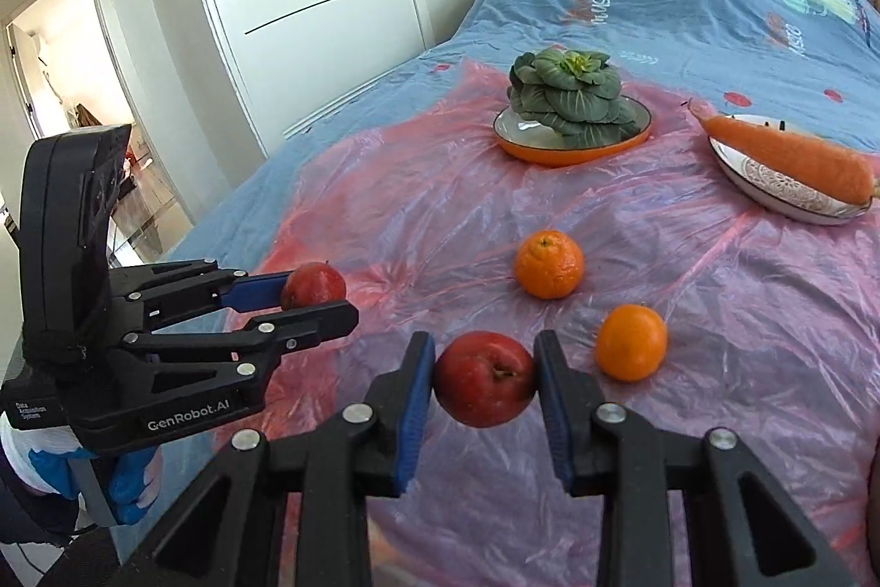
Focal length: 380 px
### To place the small orange @ column 549, row 265 at the pink plastic bag @ column 800, row 331, which direction across the image would it travel, left or right?
right

### Is the width of the small orange @ column 549, row 265 small enough for fingers that open to 4 inches? Reply YES or NO.
YES

